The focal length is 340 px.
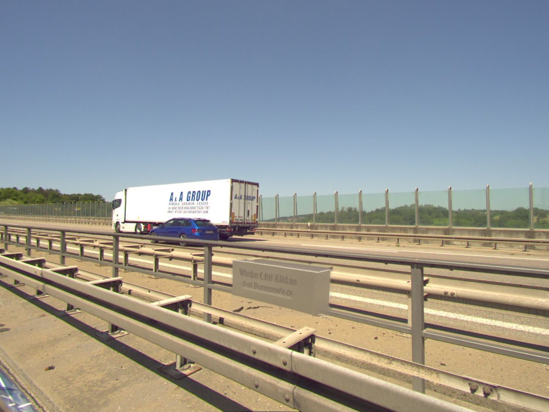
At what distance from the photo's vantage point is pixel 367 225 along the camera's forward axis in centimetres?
2468

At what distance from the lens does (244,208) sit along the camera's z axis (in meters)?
20.8

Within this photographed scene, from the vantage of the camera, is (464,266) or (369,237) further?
(369,237)

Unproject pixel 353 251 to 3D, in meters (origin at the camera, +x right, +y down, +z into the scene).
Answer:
(3.88, 2.17, 16.82)

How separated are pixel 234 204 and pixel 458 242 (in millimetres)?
13797

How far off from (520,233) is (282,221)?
13.3 meters

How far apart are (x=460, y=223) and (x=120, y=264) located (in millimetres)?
19363

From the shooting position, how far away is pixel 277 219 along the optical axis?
21630 millimetres

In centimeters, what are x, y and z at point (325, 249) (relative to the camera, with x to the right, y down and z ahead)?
(261, 217, 1751)

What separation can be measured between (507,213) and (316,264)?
1421cm

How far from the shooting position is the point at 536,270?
1065cm

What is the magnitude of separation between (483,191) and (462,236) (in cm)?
302

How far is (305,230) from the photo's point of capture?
2802cm

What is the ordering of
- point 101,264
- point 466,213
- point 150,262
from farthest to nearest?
point 466,213, point 150,262, point 101,264

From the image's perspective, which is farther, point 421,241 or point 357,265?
point 421,241

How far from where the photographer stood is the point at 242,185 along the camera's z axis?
21023 millimetres

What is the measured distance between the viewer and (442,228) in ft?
70.3

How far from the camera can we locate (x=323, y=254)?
14.8 metres

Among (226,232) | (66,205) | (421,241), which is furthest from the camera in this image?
(66,205)

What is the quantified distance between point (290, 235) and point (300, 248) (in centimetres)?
1073

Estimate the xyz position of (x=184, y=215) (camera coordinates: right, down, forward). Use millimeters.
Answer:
(-6543, 660, 24612)

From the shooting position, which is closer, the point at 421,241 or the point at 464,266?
the point at 464,266

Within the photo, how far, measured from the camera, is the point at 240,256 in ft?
43.5
